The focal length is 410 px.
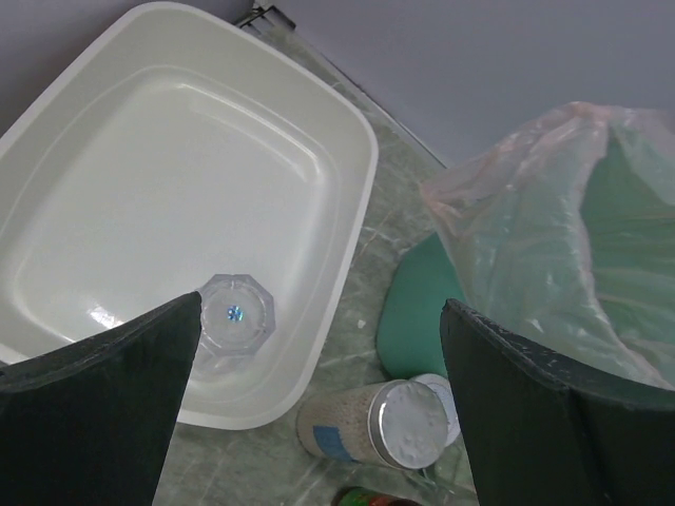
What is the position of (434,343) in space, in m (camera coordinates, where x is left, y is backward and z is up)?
(-0.088, -0.368, -0.078)

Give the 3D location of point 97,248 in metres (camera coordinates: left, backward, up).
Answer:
(0.211, -0.362, 0.007)

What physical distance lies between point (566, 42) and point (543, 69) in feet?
0.114

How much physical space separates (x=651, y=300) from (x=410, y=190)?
0.296 m

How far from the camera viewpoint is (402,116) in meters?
0.607

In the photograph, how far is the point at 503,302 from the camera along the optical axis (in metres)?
0.276

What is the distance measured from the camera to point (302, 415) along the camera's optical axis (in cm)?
38.4

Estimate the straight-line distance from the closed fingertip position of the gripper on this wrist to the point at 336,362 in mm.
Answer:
296

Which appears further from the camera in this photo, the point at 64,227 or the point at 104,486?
the point at 64,227

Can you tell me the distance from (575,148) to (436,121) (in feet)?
1.133

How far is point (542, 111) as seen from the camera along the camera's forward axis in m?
0.504

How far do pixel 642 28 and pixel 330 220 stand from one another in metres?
0.362

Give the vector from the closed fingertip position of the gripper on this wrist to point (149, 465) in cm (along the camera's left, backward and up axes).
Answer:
(4.4, 4.0, -3.9)

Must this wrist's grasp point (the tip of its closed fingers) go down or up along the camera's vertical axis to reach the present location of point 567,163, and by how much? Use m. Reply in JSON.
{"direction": "up", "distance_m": 0.076}

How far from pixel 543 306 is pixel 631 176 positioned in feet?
0.607

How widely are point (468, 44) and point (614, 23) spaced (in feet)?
0.480

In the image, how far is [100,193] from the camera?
14.92 inches

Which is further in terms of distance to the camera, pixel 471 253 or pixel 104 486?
pixel 471 253

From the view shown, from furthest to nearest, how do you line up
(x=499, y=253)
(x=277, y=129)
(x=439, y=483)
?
(x=277, y=129), (x=439, y=483), (x=499, y=253)

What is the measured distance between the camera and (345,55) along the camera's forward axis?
1.911 feet

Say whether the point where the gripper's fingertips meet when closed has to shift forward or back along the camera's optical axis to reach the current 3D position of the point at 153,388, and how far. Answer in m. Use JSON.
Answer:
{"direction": "back", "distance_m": 0.038}

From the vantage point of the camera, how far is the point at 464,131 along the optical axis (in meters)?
0.577

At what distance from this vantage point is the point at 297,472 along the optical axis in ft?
1.233

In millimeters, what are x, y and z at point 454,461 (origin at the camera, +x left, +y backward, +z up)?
(-113, -391, -196)

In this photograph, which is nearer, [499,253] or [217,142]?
[499,253]

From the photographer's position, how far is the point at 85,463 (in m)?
0.082

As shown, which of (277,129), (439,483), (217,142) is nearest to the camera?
(439,483)
